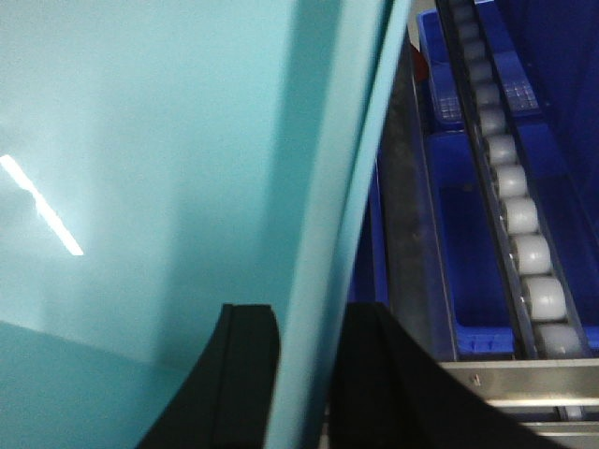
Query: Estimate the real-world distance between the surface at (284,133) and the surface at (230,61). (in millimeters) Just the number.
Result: 36
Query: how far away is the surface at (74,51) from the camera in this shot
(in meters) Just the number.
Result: 0.198
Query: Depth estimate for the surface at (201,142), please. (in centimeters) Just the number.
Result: 19.3
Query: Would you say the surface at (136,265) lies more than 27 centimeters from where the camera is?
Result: nope
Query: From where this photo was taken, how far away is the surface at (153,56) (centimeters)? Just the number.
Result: 19.3
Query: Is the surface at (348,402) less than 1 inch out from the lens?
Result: nope
